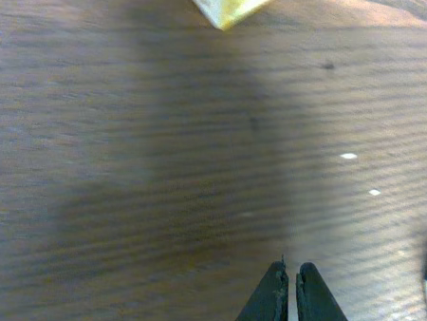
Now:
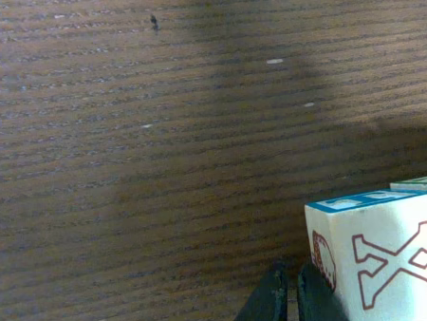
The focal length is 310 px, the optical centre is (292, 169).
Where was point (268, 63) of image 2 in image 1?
[344, 157]
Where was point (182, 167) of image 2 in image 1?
[276, 249]
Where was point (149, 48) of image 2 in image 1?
[250, 145]
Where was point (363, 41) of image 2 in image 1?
[412, 137]
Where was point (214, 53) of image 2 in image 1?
[302, 149]
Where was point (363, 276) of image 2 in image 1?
out of view
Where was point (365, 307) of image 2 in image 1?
out of view
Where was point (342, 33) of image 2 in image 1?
[397, 131]
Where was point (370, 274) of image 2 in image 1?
out of view
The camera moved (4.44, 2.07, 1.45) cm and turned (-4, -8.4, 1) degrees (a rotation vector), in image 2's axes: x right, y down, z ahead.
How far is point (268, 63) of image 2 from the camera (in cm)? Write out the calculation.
Match in image 1: (344, 157)
Lens distortion: small
Corrected for the turn = (344, 157) rotated by (4, 8.4, -1) degrees = (392, 133)
Disparity in x = 392 − 268 = 124 px
Pixels from centre = 392 − 292 = 100 px
Depth = (focal length × move right − pixels from centre × move ahead) ÷ disparity = (310 × 4.44 − 100 × 1.45) ÷ 124 = (1376.4 − 145) ÷ 124 = 1231.4 ÷ 124 = 9.9 cm
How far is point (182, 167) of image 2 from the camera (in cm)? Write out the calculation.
Match in image 1: (276, 249)
Lens distortion: small
Corrected for the turn = (276, 249) rotated by (4, 8.4, -1) degrees = (323, 226)
Disparity in x = 323 − 182 = 141 px
Pixels from centre = 323 − 292 = 31 px
Depth = (focal length × move right − pixels from centre × move ahead) ÷ disparity = (310 × 4.44 − 31 × 1.45) ÷ 141 = (1376.4 − 44.95) ÷ 141 = 1331.45 ÷ 141 = 9.4 cm
